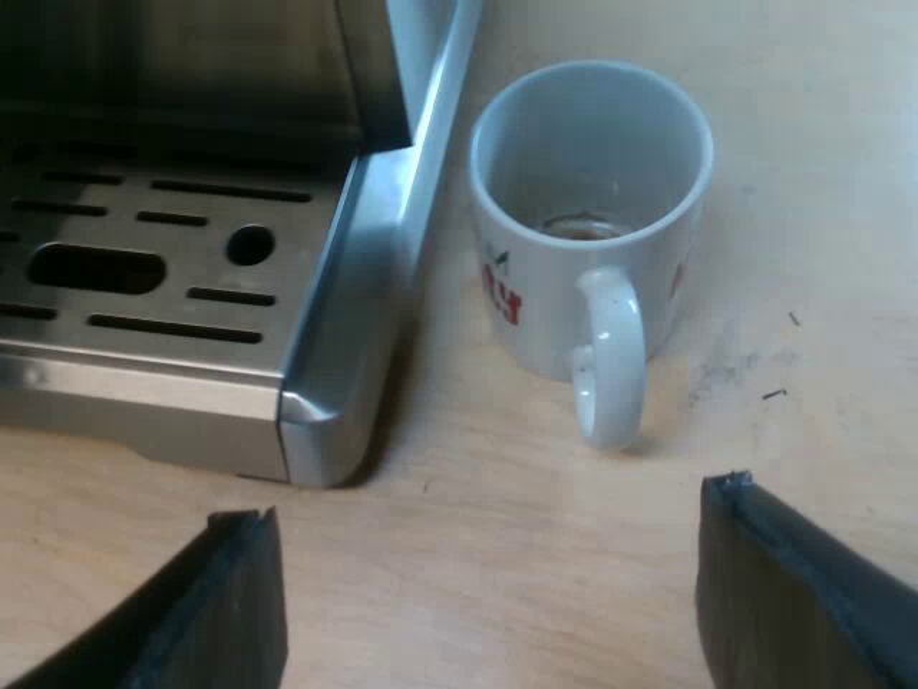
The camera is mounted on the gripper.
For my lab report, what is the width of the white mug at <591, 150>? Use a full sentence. Measured across, the white mug at <591, 150> comes to 78 millimeters.
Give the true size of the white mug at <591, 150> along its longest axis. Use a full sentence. The real-world length of the white mug at <591, 150> comes to approximately 121 millimeters.
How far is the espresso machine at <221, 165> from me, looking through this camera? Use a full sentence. Looking through the camera, the espresso machine at <221, 165> is about 359 millimeters away.
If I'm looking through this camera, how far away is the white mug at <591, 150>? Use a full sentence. The camera sees the white mug at <591, 150> at a depth of 348 millimeters.
